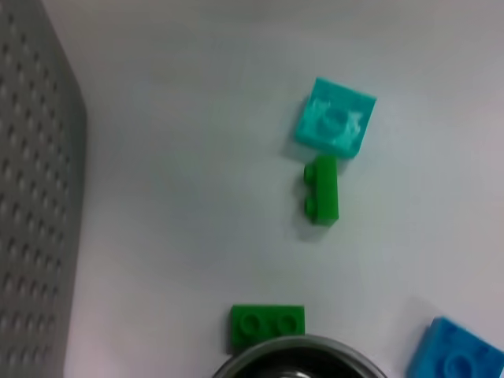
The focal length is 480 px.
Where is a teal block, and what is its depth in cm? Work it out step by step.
Location: (336, 114)
Edges: (323, 151), (346, 88)
Size in the image = sqrt((346 - 323)^2 + (151 - 88)^2) = 67 px
True size: about 3.3 cm
Distance = focal length * true size / size in the image = 480 * 3.3 / 67 = 23.6 cm
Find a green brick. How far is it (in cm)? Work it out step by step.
Location: (256, 323)
Edges: (231, 327), (304, 327)
Size in the image = 304 - 231 = 73 px
True size: about 3.1 cm
Distance = focal length * true size / size in the image = 480 * 3.1 / 73 = 20.4 cm
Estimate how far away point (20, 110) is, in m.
0.150
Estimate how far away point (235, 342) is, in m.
0.199
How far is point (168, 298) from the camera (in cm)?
21.2
